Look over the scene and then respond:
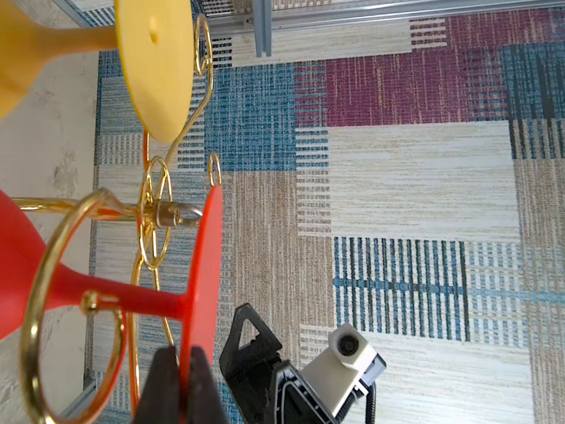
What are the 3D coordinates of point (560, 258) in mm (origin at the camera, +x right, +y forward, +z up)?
(437, 766, -61)

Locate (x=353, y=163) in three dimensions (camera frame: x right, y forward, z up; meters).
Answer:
(0.128, 0.763, 0.094)

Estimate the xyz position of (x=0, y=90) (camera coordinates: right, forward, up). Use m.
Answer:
(-0.115, 0.119, 0.046)

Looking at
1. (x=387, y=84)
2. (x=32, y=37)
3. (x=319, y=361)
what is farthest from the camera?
(x=387, y=84)

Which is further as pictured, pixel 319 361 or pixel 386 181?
pixel 386 181

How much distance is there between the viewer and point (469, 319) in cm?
76.7

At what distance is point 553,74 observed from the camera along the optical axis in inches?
30.32

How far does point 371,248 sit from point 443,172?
18.2 centimetres

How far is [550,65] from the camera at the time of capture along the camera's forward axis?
77.0 centimetres

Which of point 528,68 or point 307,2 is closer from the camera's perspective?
point 307,2

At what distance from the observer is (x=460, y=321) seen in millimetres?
767

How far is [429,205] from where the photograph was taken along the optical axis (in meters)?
0.764

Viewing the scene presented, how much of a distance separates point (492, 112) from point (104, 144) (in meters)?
0.775

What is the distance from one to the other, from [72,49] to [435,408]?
81.8 centimetres

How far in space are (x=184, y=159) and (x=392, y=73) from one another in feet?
1.462

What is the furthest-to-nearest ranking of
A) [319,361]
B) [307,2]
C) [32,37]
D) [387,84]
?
1. [387,84]
2. [307,2]
3. [319,361]
4. [32,37]

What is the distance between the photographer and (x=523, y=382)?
77.1 centimetres

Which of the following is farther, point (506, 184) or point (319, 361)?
point (506, 184)

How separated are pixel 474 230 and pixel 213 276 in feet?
2.401

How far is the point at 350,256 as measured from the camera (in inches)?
30.10

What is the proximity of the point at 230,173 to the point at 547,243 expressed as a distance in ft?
1.795

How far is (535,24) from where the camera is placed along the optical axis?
30.42 inches

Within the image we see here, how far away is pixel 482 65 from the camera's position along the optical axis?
768 mm
